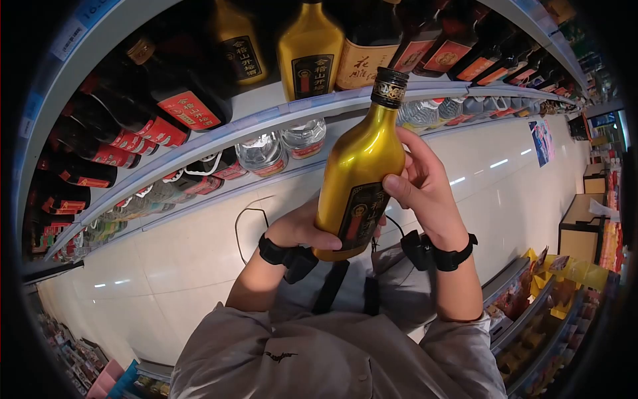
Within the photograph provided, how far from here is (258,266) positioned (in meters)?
0.325

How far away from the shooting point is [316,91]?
29.2cm

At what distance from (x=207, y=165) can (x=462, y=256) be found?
1.821 feet

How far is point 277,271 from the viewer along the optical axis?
338mm

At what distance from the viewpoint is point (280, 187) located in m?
0.805

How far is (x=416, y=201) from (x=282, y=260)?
0.739ft

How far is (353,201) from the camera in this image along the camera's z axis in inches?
7.98

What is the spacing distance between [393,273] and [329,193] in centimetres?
30.0

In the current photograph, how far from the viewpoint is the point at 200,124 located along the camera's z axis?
0.923ft

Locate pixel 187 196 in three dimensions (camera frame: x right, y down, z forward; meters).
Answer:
(-0.453, -0.010, 0.570)

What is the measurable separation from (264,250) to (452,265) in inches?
10.97

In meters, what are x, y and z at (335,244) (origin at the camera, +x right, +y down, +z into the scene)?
(0.013, 0.051, 0.226)

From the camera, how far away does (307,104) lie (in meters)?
0.318

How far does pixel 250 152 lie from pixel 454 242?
591mm

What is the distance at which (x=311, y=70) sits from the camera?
0.767ft

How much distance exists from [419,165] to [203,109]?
0.303 meters

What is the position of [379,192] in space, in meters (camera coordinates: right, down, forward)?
(0.057, -0.006, 0.206)

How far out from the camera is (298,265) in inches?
12.03
